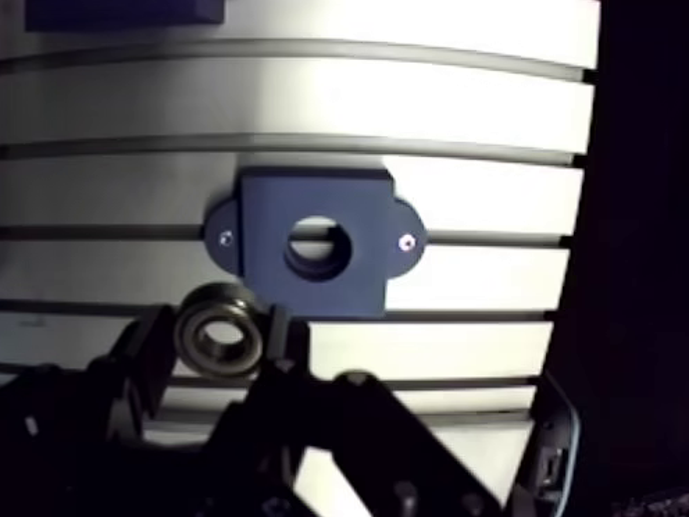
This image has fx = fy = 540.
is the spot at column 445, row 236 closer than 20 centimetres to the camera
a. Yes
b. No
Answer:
b. No
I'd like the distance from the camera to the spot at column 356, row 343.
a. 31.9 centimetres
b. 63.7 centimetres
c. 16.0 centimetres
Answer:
a. 31.9 centimetres
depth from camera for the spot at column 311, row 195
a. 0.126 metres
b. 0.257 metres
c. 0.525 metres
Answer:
b. 0.257 metres
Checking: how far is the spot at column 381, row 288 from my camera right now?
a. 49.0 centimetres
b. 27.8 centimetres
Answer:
b. 27.8 centimetres
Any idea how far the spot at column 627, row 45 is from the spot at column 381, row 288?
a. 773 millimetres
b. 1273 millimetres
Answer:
b. 1273 millimetres
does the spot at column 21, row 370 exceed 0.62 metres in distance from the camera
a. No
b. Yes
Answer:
a. No
